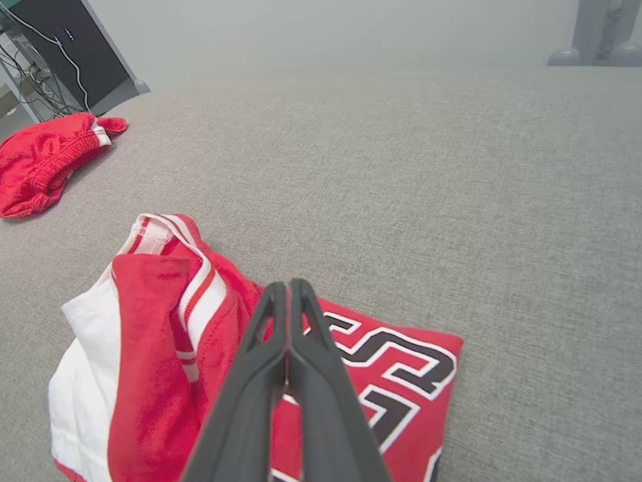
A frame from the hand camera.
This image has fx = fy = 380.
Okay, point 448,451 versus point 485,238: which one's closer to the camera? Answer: Point 448,451
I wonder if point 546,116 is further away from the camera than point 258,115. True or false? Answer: False
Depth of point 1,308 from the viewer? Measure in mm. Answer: 311 millimeters
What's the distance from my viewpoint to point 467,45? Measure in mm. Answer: 601 millimeters
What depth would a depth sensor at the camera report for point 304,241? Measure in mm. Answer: 254 millimeters
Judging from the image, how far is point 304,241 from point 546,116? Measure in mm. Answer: 200 millimeters
